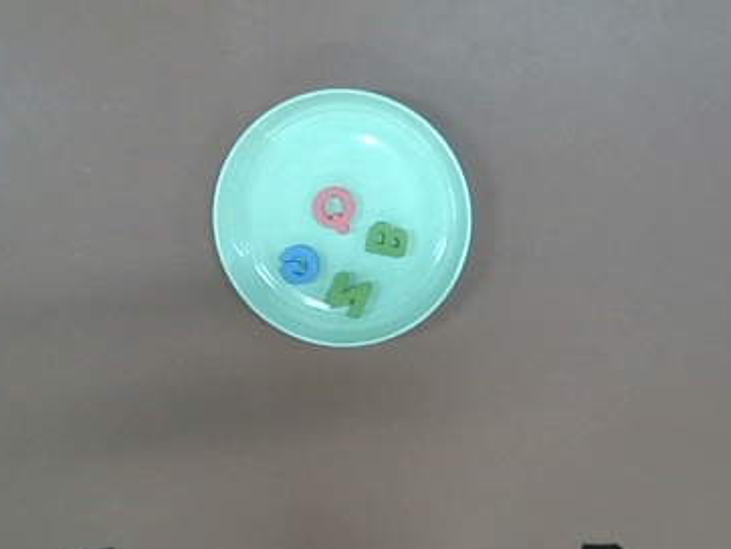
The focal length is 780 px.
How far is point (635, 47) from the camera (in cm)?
58.9
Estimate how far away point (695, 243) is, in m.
0.62
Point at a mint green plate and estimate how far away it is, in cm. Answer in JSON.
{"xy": [342, 196], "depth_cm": 61.8}
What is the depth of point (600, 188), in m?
0.61
